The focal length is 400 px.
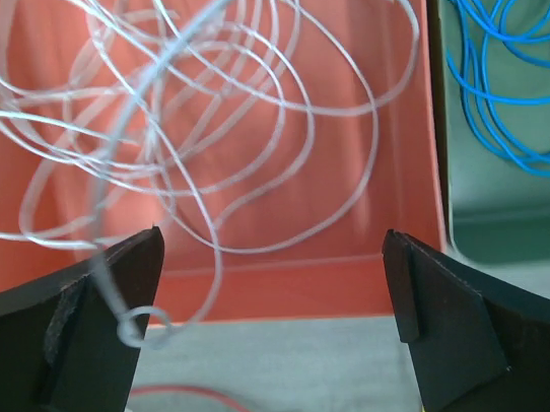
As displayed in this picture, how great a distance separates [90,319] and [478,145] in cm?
17.8

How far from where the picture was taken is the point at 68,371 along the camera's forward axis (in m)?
0.087

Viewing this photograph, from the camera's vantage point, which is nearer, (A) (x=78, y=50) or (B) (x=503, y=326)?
(B) (x=503, y=326)

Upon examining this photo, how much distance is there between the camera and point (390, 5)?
176 mm

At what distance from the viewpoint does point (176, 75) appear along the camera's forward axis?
0.196 m

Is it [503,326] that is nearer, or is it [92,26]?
[503,326]

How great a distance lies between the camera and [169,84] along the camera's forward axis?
197mm

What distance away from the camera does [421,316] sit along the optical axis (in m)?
0.118

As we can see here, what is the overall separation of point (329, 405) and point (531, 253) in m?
0.134

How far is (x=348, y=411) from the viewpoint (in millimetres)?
220

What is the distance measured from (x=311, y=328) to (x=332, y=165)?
8.8 centimetres

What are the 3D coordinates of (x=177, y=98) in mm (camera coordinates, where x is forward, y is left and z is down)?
(198, 49, -54)

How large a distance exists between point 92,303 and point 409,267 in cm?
9.4

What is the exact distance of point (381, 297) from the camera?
0.573ft

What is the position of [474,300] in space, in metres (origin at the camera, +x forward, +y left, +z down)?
(0.086, -0.044, 0.021)

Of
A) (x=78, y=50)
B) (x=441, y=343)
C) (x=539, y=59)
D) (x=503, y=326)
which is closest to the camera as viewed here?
(x=503, y=326)

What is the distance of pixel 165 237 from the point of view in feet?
0.701

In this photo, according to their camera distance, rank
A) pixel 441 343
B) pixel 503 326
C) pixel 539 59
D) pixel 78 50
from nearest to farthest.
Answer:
pixel 503 326 < pixel 441 343 < pixel 539 59 < pixel 78 50

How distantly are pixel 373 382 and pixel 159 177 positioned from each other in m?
0.159

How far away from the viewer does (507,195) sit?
0.191m

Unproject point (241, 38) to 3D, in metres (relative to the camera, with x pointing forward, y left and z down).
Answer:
(0.190, 0.016, -0.081)

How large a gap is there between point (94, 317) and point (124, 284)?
18 millimetres

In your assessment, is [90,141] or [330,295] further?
[90,141]
